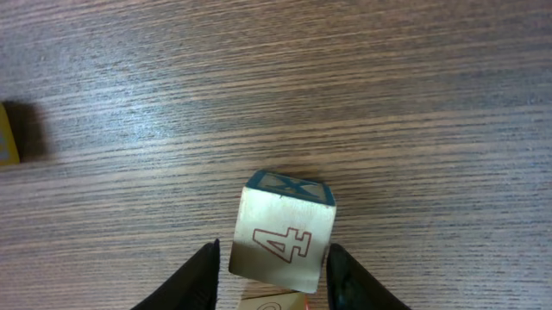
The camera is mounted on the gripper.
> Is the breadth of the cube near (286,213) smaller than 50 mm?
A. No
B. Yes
B.
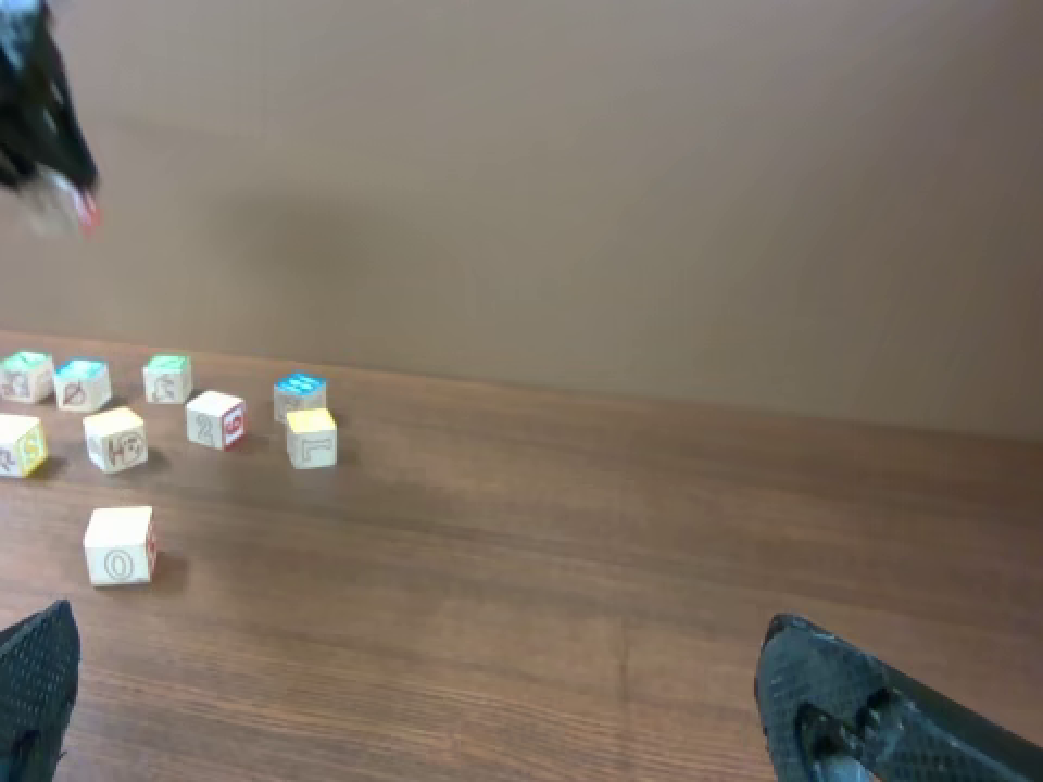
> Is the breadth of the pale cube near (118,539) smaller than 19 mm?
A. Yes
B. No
B.
